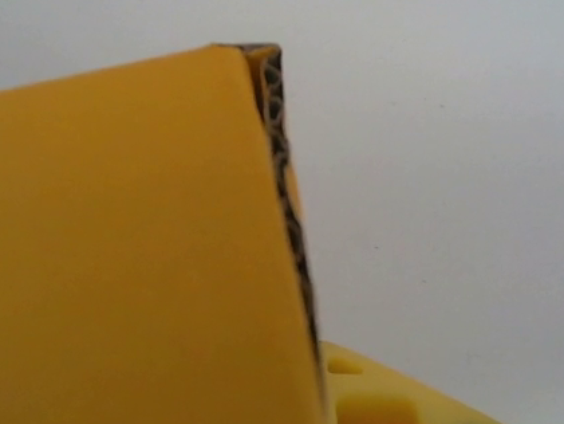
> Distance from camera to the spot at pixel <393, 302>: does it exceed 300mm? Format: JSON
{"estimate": false}
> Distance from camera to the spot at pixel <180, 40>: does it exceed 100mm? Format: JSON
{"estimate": true}
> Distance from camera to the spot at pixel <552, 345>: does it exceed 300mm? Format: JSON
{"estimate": false}
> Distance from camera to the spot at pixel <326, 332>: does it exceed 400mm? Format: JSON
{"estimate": false}
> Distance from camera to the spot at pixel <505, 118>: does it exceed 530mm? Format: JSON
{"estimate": false}
